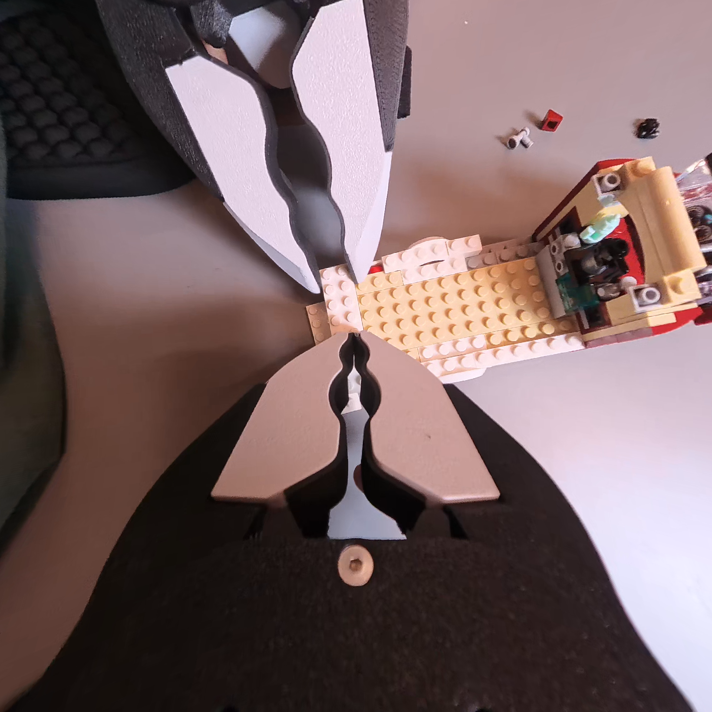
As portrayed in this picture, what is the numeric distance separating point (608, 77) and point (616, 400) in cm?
18.2

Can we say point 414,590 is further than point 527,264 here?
No

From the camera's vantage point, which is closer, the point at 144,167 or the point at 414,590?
the point at 414,590

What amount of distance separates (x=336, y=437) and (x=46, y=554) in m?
0.224

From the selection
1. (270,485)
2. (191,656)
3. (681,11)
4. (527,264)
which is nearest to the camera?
(191,656)

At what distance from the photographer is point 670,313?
0.103 meters

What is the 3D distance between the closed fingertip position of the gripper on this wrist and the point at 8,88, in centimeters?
28.0

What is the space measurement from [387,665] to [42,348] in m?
0.251

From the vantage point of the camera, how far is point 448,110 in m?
0.179

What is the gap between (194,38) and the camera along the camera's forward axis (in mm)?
98

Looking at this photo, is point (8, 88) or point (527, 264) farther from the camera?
point (8, 88)

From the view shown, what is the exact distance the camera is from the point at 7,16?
218mm

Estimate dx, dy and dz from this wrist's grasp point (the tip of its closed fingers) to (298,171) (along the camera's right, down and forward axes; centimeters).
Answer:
(-3.5, -10.6, 4.1)

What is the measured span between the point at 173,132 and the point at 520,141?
0.575 feet

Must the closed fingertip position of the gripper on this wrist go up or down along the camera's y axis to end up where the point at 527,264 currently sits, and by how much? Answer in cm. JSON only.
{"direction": "up", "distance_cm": 3.6}

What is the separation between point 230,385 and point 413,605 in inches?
6.11

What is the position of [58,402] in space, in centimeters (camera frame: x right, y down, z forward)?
(-18.1, 2.8, 18.2)

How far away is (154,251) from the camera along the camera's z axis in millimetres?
190

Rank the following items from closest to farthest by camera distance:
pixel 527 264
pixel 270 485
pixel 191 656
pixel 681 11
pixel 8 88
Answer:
pixel 191 656 < pixel 270 485 < pixel 527 264 < pixel 681 11 < pixel 8 88

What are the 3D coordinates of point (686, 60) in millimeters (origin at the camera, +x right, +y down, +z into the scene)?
(183, -164, 166)

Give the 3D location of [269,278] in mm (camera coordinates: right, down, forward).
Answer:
(-52, -46, 179)

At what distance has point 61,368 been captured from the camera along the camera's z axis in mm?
187

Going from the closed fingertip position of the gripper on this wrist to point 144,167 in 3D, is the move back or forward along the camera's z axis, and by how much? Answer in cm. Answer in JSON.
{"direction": "forward", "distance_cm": 3.5}

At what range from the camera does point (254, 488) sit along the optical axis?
66mm

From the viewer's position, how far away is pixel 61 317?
0.192m

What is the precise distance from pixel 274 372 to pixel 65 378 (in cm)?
13.6

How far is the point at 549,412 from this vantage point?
0.154 meters
